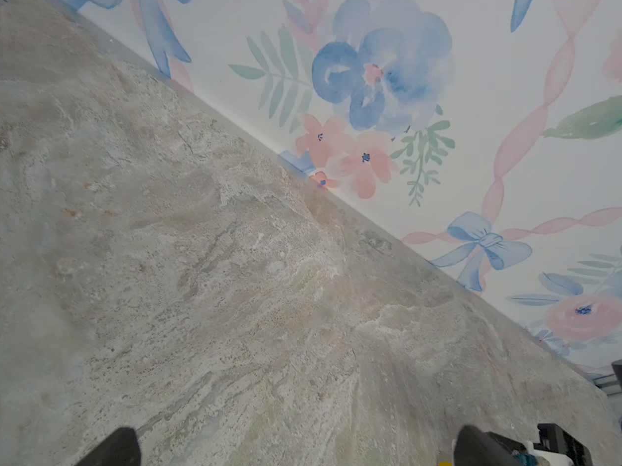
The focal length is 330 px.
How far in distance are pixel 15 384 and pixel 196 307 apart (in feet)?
0.39

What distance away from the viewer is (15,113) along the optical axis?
262 mm

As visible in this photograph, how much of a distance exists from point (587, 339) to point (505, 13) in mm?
626

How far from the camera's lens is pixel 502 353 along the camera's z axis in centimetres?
52.4

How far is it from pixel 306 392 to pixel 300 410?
0.050 feet

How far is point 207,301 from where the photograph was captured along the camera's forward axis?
27.7 centimetres

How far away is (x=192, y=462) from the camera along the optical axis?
0.21 m

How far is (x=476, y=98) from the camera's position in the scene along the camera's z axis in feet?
1.31

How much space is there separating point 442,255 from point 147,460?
1.627ft

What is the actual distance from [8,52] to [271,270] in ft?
0.96

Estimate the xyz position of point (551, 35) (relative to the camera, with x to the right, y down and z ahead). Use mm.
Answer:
(240, -184, 354)

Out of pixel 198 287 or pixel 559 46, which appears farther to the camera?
pixel 559 46

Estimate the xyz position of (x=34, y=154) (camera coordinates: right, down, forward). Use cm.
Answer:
(-21.5, -5.6, 25.4)

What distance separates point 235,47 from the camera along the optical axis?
1.275ft

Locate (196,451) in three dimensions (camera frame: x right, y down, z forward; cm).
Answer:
(-7.8, 13.9, 21.6)

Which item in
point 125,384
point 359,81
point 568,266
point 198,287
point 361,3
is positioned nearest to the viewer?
point 125,384

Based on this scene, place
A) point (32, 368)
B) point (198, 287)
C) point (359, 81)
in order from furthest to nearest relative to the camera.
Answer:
point (359, 81) > point (198, 287) > point (32, 368)

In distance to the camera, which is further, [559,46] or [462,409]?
[462,409]

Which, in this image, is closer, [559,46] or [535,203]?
[559,46]

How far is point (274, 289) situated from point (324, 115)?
22.3 cm

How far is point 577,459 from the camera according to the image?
11.27 inches

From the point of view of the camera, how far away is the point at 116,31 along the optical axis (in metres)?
0.39

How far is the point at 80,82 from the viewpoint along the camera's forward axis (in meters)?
0.31
